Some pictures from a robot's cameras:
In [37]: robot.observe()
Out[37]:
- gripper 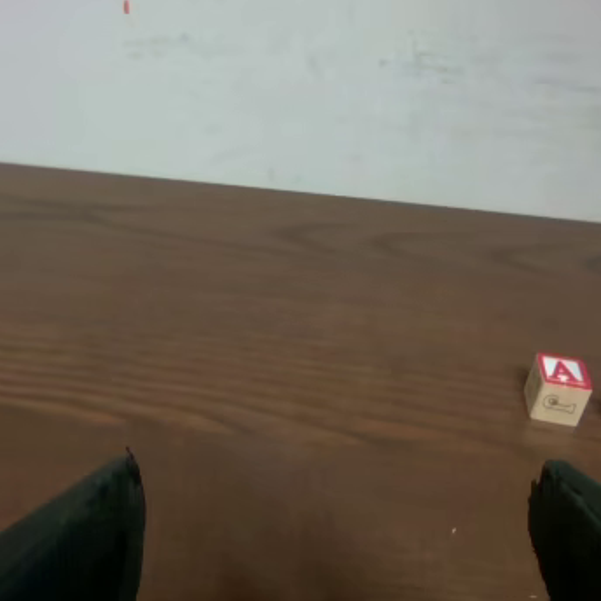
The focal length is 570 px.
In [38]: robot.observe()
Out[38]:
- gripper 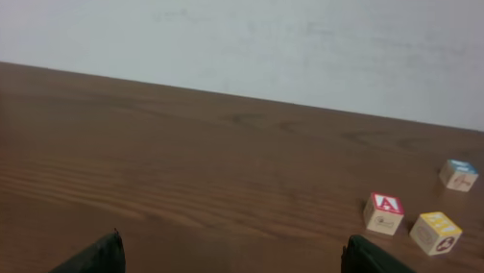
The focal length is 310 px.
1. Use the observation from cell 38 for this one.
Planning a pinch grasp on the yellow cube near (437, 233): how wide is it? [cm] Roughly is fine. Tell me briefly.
Close to 4 cm.
